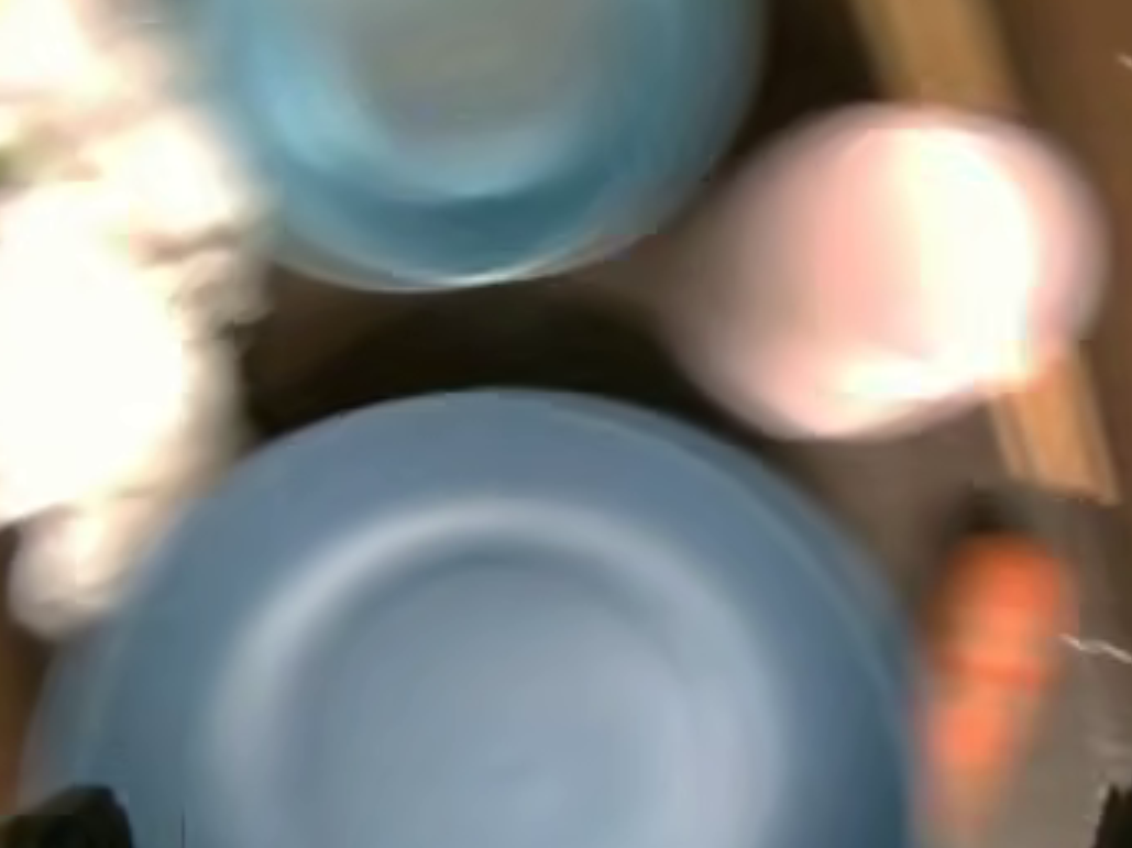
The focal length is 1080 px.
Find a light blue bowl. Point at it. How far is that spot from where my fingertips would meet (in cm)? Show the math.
Where the fingertips would meet: at (599, 840), depth ≈ 9.5 cm
Light blue bowl: at (476, 34), depth ≈ 28.0 cm
Forward = object depth − fingertip depth = 28.0 − 9.5 = 18.5 cm
Right of the fingertips ≈ -3.4 cm
Down from the fingertips ≈ -14.5 cm
Straight-line distance = √(forward² + right² + down²) = √(18.5² + (-3.4)² + (-14.5)²) = 23.7 cm
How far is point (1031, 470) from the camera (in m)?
0.287
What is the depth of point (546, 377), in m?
0.284
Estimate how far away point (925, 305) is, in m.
0.201
